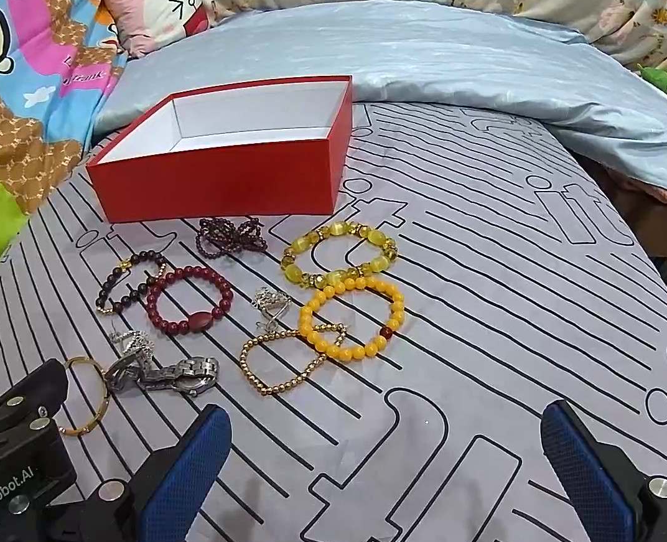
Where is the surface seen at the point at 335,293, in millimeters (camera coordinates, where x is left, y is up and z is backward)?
(-1, -14, -249)

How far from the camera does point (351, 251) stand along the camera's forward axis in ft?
0.918

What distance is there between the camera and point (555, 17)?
35.01 inches

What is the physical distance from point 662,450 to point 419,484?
0.149 m

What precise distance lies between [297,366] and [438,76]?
464 mm

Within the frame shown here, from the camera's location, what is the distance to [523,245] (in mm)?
268

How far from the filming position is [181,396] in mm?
204

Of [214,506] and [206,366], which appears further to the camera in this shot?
[206,366]

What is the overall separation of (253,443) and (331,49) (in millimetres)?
666

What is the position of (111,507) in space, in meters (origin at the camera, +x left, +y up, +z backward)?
(0.050, -0.048, -0.061)

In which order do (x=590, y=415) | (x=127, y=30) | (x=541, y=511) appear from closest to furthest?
(x=541, y=511) → (x=590, y=415) → (x=127, y=30)

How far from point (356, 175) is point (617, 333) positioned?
0.259m

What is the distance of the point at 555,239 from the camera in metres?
0.271

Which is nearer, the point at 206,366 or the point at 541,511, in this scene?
the point at 541,511

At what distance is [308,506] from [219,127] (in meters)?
0.431

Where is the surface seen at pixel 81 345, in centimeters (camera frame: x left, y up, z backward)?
(18.7, -4.8, -23.5)

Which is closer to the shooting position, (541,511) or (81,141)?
(541,511)

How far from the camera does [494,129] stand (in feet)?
1.389

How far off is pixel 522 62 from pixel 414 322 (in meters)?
0.671

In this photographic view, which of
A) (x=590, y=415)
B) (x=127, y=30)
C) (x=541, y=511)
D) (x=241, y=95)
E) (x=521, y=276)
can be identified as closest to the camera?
(x=541, y=511)

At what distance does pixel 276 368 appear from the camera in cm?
21.4

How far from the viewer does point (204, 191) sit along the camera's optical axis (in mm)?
307

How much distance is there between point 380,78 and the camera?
1.554 ft
